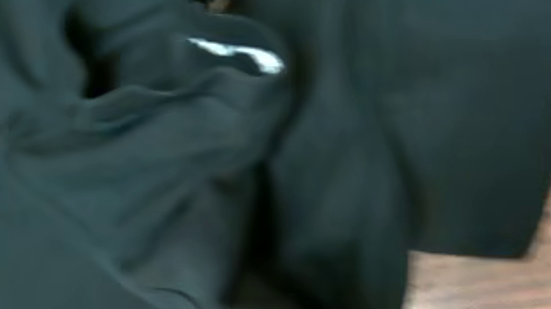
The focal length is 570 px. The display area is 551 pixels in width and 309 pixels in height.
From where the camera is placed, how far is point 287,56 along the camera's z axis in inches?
9.09

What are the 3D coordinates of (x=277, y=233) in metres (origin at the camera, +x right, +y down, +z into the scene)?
(0.000, 0.034, 0.241)

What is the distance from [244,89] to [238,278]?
79mm

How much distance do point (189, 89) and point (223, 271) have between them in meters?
0.078

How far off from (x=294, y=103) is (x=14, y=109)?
14.2cm

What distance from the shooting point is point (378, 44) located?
0.734ft

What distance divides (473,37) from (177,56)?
0.117m

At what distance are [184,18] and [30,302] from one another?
6.71 inches

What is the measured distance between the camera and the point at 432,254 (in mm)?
227

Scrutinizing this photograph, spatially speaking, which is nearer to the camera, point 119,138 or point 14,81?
point 119,138

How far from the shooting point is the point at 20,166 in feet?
0.893

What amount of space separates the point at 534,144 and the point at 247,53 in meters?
0.112

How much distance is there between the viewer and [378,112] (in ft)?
0.737

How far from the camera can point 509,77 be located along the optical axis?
0.213 metres

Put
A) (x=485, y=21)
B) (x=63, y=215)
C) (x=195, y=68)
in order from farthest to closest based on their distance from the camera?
(x=63, y=215) → (x=195, y=68) → (x=485, y=21)

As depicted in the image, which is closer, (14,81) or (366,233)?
(366,233)

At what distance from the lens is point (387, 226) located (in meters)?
0.228

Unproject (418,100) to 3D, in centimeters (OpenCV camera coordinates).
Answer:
(5.3, -2.0, 22.1)

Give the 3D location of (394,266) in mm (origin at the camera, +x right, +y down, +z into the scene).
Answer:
(47, 45, 229)

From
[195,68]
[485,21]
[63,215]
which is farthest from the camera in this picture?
[63,215]

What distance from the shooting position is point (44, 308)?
285 millimetres

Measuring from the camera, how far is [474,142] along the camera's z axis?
0.714 ft

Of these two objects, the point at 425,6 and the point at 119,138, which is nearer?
the point at 425,6
